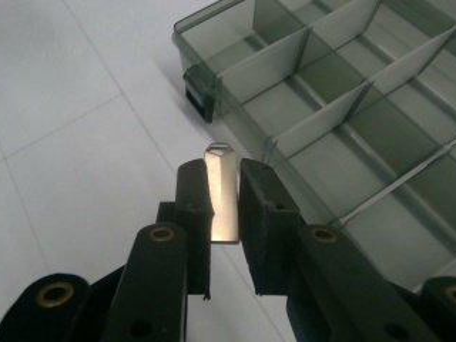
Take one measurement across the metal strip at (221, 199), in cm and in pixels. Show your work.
True span ≈ 3.0 cm
Edge pixels: (220, 143), (222, 242)
Span in pixels = √((222 − 220)² + (242 − 143)²) = 99 px
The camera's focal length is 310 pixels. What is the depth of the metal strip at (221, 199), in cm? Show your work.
Distance from the camera = focal length × true span ÷ span in pixels = 310 × 3.0 ÷ 99 = 9.4 cm
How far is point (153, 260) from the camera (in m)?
0.062
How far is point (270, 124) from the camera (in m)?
0.202
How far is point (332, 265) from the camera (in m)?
0.060
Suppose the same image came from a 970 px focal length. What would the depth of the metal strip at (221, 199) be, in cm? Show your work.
Distance from the camera = focal length × true span ÷ span in pixels = 970 × 3.0 ÷ 99 = 29.4 cm
